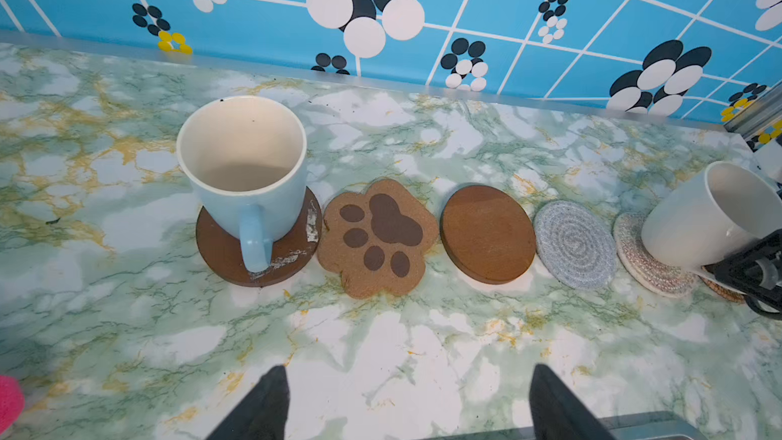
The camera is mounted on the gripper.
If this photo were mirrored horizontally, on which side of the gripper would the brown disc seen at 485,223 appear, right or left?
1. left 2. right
1
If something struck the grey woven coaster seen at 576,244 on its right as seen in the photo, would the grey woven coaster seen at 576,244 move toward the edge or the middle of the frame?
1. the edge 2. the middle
2
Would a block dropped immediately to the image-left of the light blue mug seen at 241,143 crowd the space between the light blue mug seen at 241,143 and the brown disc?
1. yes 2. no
2
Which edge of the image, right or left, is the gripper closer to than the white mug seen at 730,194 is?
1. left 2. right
1
